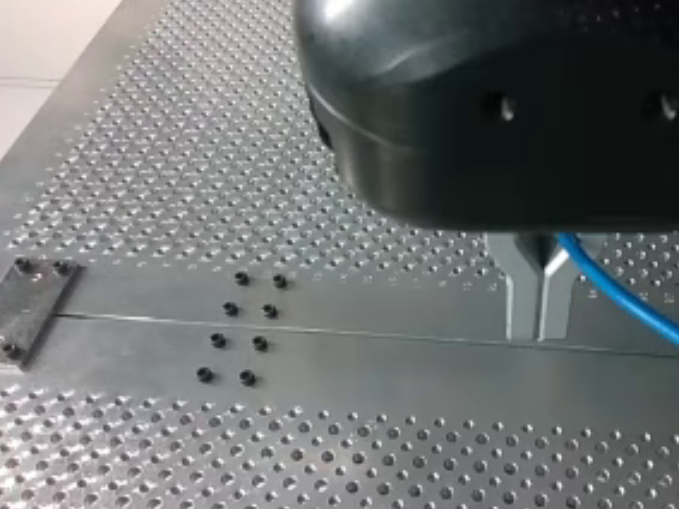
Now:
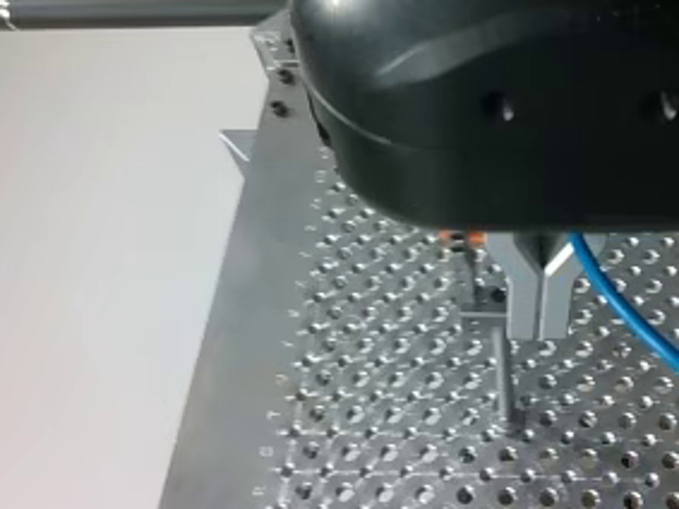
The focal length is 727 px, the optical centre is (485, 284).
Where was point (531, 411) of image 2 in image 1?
out of view
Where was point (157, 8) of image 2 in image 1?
out of view
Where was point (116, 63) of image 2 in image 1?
out of view
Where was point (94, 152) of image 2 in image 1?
out of view
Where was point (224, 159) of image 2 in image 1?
out of view
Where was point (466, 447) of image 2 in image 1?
out of view
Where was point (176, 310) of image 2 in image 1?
out of view
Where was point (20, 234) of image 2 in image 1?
out of view
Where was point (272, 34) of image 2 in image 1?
out of view
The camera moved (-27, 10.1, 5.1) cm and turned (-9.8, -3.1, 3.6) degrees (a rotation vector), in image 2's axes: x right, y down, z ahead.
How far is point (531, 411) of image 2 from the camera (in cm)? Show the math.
Match in image 1: out of view, so can't triangulate
Estimated depth ≈ 37.6 cm
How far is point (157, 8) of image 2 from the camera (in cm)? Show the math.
Match in image 1: out of view, so can't triangulate
Estimated depth ≈ 60.7 cm
